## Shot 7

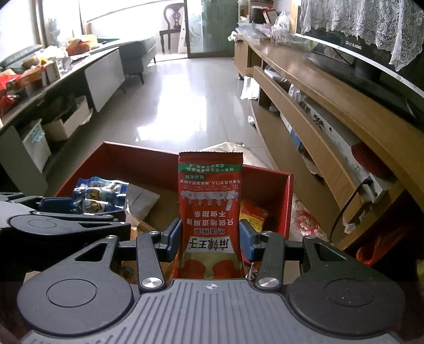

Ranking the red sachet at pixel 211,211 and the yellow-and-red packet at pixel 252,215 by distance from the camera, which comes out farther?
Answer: yellow-and-red packet
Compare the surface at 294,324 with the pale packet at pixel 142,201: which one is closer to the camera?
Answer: surface at 294,324
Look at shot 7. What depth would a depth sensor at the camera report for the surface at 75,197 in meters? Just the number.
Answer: 0.179
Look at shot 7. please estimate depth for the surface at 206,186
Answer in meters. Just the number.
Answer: 0.142
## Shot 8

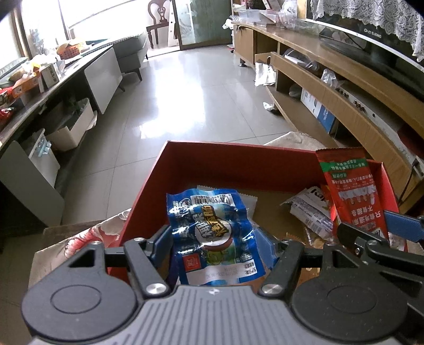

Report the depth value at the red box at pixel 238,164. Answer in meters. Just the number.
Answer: 0.229
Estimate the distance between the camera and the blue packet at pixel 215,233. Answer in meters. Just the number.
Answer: 0.137
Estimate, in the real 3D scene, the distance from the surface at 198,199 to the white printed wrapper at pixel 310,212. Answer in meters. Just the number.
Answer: 0.116
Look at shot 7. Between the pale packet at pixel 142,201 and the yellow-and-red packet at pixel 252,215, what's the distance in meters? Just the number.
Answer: 0.131
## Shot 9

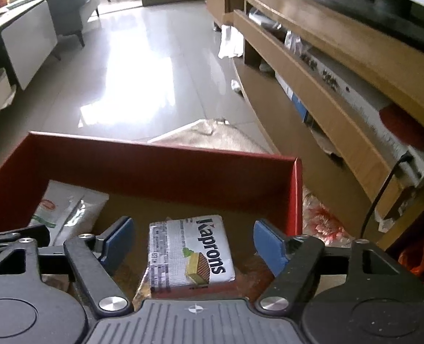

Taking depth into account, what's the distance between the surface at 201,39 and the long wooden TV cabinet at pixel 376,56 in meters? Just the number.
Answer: 1.246
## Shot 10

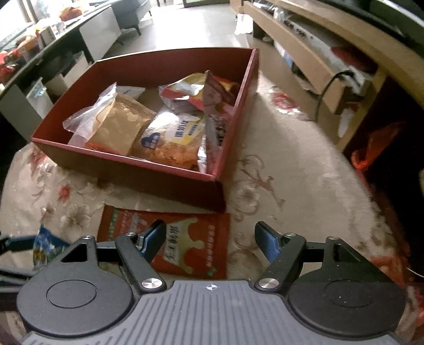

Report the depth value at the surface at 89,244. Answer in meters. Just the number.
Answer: 0.075
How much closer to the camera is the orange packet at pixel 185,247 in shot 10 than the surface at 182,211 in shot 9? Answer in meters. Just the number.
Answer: 0.094
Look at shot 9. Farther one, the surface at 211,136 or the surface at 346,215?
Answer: surface at 346,215
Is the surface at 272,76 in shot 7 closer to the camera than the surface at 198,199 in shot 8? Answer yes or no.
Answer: no
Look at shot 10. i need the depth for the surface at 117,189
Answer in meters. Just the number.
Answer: 0.203
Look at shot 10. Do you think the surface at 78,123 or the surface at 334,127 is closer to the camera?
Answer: surface at 78,123
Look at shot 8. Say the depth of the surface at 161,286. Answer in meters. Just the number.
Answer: 0.062
